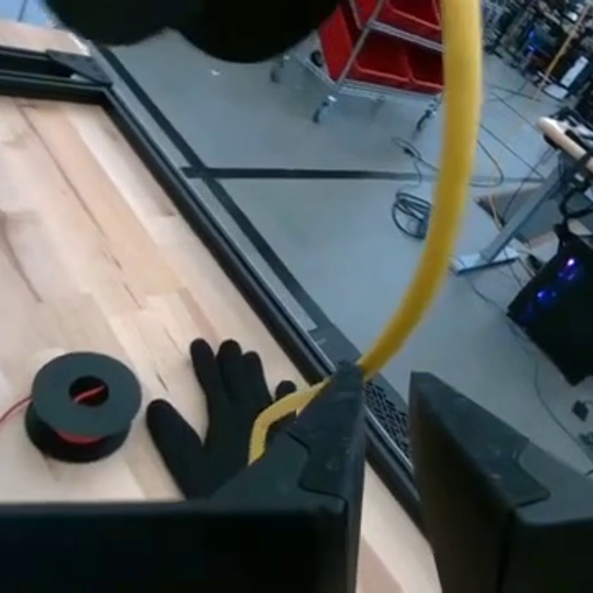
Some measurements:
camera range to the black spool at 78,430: 0.329 m.
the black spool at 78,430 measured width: 0.062 m.
